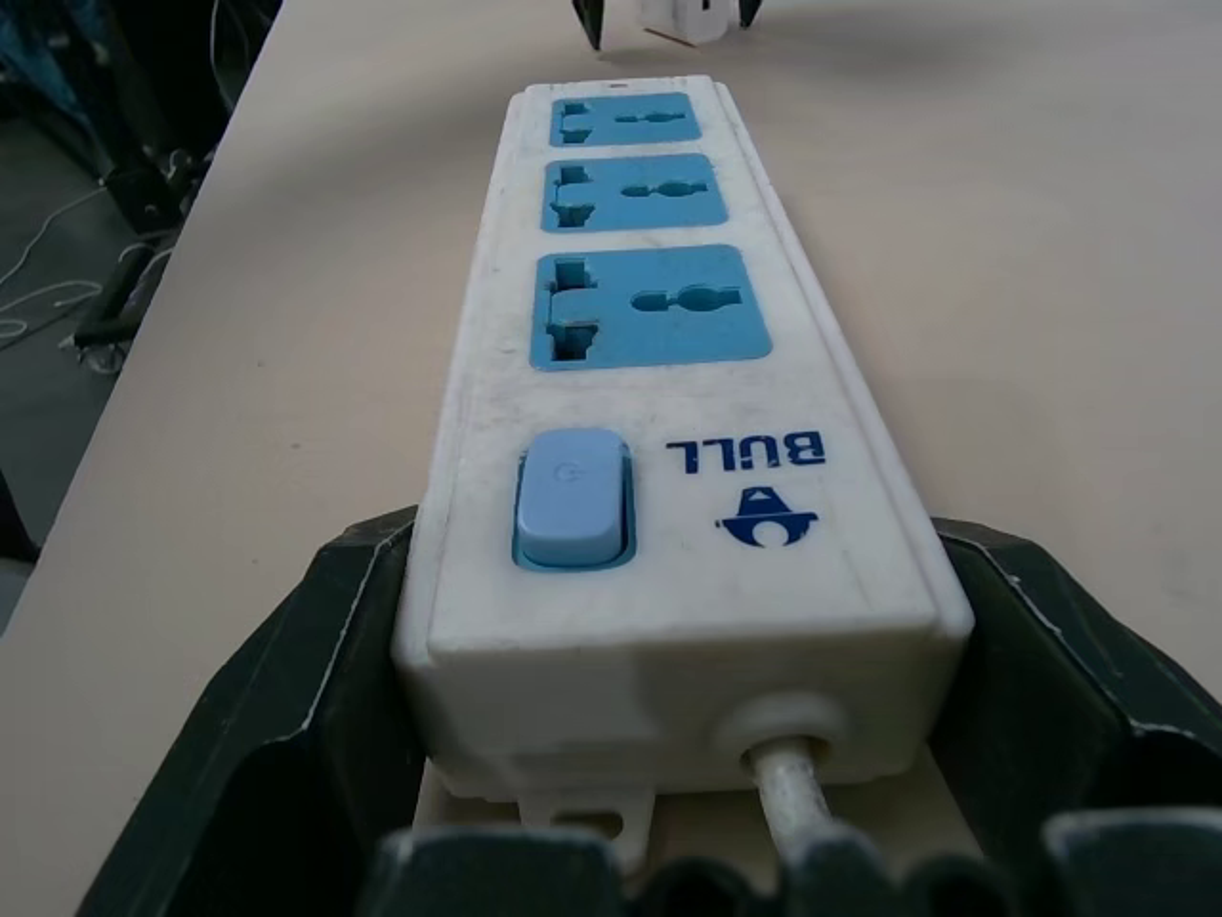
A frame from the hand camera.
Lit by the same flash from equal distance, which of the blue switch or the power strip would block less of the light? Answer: the blue switch
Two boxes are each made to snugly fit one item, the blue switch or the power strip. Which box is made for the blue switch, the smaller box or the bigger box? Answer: the smaller box
